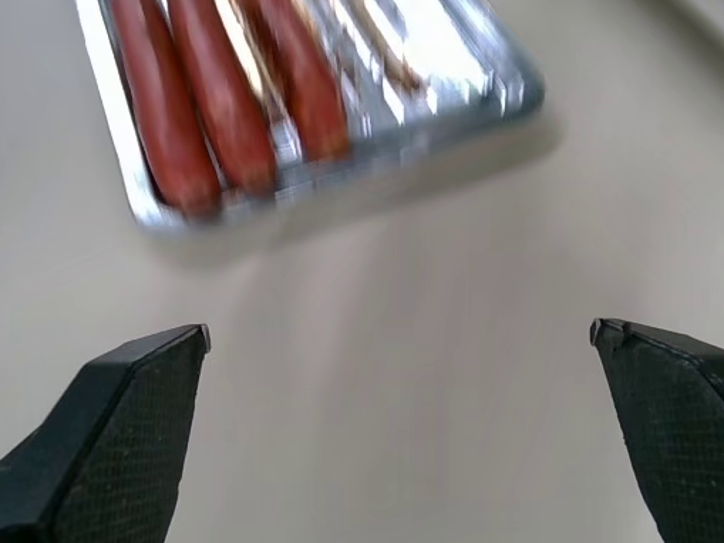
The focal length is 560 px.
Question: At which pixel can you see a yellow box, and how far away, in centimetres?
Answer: This photo doesn't show any yellow box.

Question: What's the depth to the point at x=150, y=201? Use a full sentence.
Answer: Relative to the camera, the point at x=150, y=201 sits at a depth of 18.0 centimetres.

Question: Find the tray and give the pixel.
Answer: x=501, y=87

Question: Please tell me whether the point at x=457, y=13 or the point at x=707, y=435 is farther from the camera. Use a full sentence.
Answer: For the point at x=457, y=13 versus the point at x=707, y=435, the deeper object is the point at x=457, y=13.

